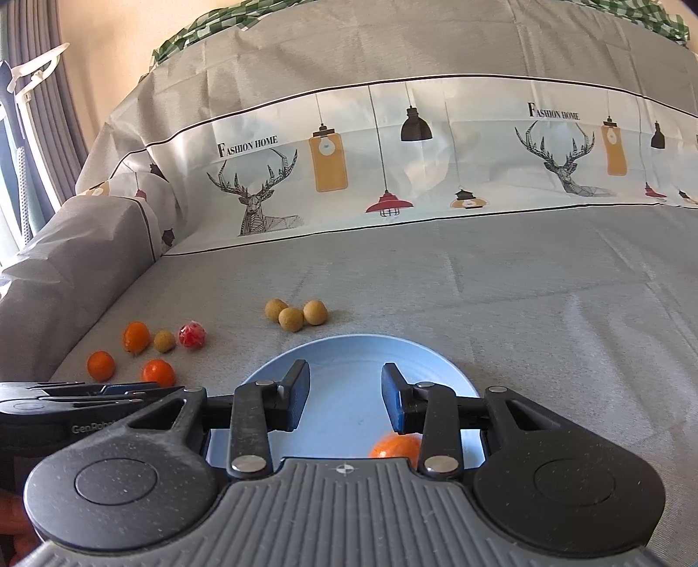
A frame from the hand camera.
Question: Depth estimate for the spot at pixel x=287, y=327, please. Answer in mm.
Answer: 344mm

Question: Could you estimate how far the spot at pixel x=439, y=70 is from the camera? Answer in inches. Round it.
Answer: 19in

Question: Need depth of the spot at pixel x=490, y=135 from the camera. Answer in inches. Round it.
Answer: 20in

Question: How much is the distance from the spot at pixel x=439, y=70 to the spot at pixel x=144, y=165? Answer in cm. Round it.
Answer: 64cm

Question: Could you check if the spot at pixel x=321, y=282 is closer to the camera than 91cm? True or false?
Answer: true

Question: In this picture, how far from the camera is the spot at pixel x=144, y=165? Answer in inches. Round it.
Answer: 23in

